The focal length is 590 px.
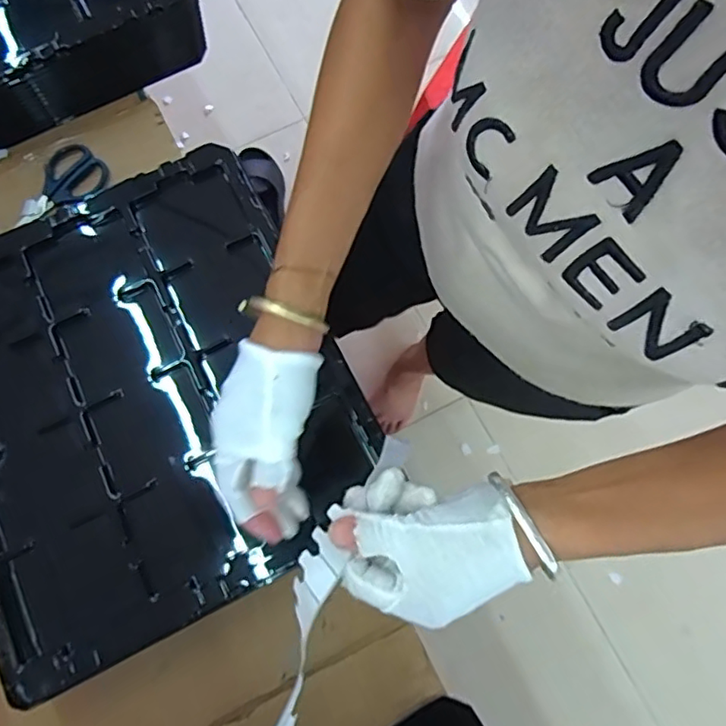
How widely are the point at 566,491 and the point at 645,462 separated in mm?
51

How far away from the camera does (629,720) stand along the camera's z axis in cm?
126.7

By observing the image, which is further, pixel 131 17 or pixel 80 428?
pixel 131 17

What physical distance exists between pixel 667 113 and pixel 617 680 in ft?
4.340

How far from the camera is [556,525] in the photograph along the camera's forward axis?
0.371 m

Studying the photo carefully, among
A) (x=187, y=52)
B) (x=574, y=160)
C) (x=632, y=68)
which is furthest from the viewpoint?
(x=187, y=52)

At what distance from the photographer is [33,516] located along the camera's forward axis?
0.474 meters

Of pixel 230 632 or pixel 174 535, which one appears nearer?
pixel 174 535

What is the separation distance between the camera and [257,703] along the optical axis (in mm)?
532

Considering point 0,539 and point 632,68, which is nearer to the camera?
point 632,68

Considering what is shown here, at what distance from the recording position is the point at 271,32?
4.809ft

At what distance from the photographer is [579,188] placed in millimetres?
260

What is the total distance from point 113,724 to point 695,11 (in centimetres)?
62.4

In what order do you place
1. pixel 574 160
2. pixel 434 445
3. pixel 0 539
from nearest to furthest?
pixel 574 160 → pixel 0 539 → pixel 434 445

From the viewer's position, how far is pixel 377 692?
0.541m

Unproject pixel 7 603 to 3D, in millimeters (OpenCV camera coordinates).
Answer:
(-276, 183, 455)

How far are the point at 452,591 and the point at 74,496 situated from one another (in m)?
0.308

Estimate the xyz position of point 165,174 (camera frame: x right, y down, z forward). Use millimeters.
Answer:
(-190, -181, 530)

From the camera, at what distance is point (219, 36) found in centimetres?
139.5

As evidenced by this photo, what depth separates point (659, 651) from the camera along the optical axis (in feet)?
4.314

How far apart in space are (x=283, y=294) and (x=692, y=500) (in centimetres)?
25.9

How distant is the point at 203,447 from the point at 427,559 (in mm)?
208

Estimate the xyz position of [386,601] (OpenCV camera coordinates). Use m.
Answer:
(0.011, 0.144, 0.394)
